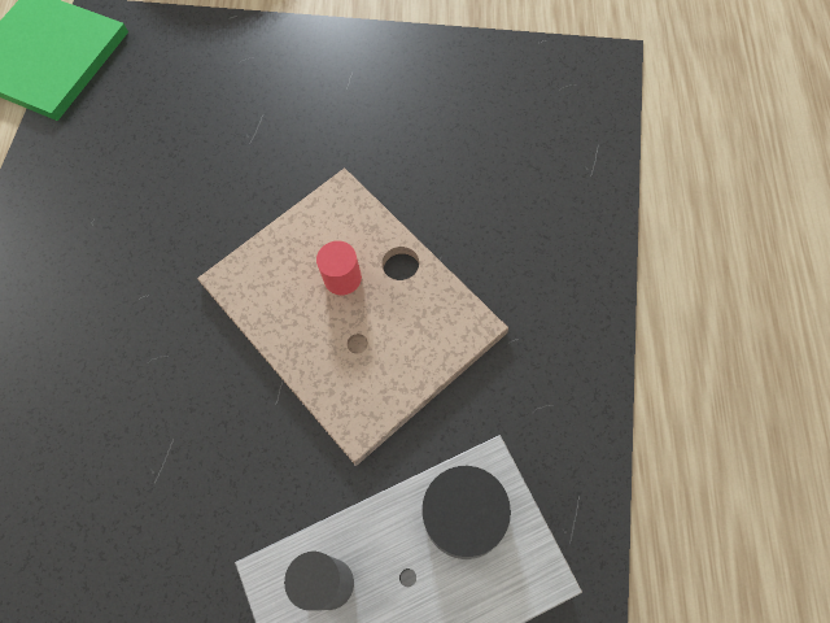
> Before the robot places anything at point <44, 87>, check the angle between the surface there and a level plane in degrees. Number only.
0
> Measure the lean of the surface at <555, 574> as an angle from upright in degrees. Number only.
90
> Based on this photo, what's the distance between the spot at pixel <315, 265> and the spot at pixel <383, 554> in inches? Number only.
6
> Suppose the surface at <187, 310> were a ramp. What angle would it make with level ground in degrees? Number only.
0
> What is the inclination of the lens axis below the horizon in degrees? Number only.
67
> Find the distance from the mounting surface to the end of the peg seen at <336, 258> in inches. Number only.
1
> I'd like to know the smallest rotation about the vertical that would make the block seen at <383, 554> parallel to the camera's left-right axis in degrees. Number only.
25
